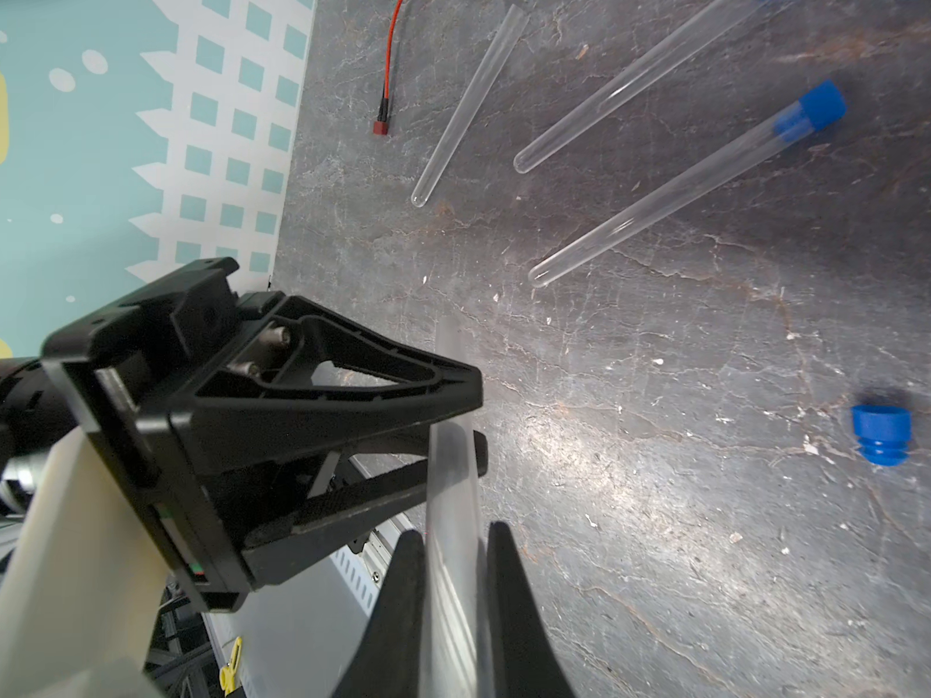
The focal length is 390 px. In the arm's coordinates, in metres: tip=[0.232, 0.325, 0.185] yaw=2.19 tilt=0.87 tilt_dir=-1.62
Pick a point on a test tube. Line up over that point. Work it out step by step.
Test tube: pixel (451, 483)
Spot straight below the gripper: (655, 443)
Gap right in the picture ≈ -0.003 m
Gap up in the picture ≈ 0.015 m, ignoring height (the point only appears below the landing spot because of the viewpoint)
Picture right, in the arm's axes = (cos(yaw), sin(yaw)) = (cos(2.19), sin(2.19)) = (-0.580, 0.814)
Picture up, in the arm's axes = (-sin(yaw), cos(yaw)) = (-0.814, -0.580)
Move = gap right × picture right + gap up × picture up = -0.003 × (-0.580, 0.814) + 0.015 × (-0.814, -0.580) = (-0.010, -0.011) m
New position = tip + move = (0.232, 0.325) + (-0.010, -0.011) = (0.222, 0.314) m
Distance to move = √((-0.010)² + (-0.011)²) = 0.015 m
Already lined up (within 0.02 m)? 0.015 < 0.02, so yes
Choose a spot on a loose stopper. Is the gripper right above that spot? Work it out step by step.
Loose stopper: pixel (880, 435)
Spot straight below the gripper: (655, 443)
Gap right in the picture ≈ 0.085 m
Gap up in the picture ≈ 0.018 m
Picture right, in the arm's axes = (cos(yaw), sin(yaw)) = (cos(2.19), sin(2.19)) = (-0.580, 0.814)
Picture up, in the arm's axes = (-sin(yaw), cos(yaw)) = (-0.814, -0.580)
Move = gap right × picture right + gap up × picture up = 0.085 × (-0.580, 0.814) + 0.018 × (-0.814, -0.580) = (-0.064, 0.059) m
New position = tip + move = (0.232, 0.325) + (-0.064, 0.059) = (0.168, 0.384) m
Distance to move = √((-0.064)² + 0.059²) = 0.087 m
Lined up (within 0.02 m)? 0.087 ≥ 0.02, so no
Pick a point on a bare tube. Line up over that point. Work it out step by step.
Bare tube: pixel (470, 102)
Spot straight below the gripper: (655, 443)
Gap right in the picture ≈ -0.132 m
Gap up in the picture ≈ 0.235 m
Picture right, in the arm's axes = (cos(yaw), sin(yaw)) = (cos(2.19), sin(2.19)) = (-0.580, 0.814)
Picture up, in the arm's axes = (-sin(yaw), cos(yaw)) = (-0.814, -0.580)
Move = gap right × picture right + gap up × picture up = -0.132 × (-0.580, 0.814) + 0.235 × (-0.814, -0.580) = (-0.115, -0.244) m
New position = tip + move = (0.232, 0.325) + (-0.115, -0.244) = (0.117, 0.081) m
Distance to move = √((-0.115)² + (-0.244)²) = 0.270 m
Already lined up (within 0.02 m)? 0.270 ≥ 0.02, so no
